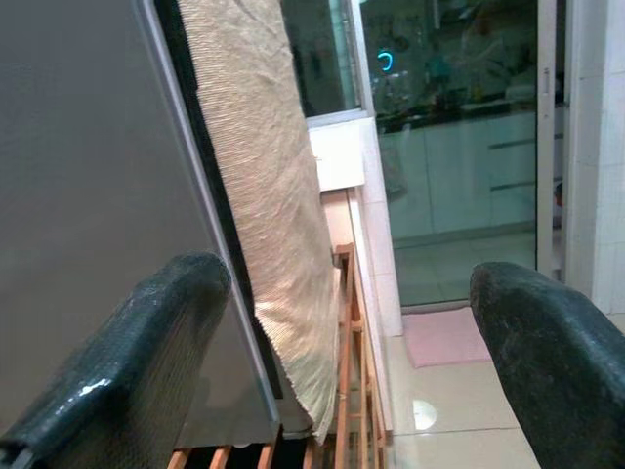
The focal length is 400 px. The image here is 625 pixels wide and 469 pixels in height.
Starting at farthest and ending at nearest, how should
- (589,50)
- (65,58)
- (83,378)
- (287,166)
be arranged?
(589,50)
(287,166)
(65,58)
(83,378)

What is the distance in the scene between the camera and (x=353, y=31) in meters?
1.269

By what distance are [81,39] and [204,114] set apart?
0.283 ft

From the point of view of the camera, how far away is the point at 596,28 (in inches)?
43.89

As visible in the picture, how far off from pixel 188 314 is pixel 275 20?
1.466 ft

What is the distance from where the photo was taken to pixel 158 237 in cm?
30.2

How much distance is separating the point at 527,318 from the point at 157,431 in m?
0.069

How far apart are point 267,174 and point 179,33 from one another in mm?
119

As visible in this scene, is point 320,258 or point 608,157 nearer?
point 320,258

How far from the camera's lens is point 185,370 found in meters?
0.075

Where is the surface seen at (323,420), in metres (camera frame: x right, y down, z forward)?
(0.008, 0.170, 0.371)

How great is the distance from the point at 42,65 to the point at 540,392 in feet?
1.037

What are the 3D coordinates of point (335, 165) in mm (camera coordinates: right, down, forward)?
(43, -158, 851)

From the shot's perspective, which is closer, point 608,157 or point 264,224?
point 264,224

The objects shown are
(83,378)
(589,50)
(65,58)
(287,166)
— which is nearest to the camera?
(83,378)

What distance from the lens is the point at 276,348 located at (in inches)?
12.65

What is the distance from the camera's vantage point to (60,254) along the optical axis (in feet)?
1.041

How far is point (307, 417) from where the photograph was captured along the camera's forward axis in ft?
1.196

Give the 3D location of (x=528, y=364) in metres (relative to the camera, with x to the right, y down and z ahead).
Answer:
(0.040, 0.024, 0.074)

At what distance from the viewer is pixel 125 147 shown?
27.1 cm

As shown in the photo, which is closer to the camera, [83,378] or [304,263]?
[83,378]

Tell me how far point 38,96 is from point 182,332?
273mm

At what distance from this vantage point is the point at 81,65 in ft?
0.821
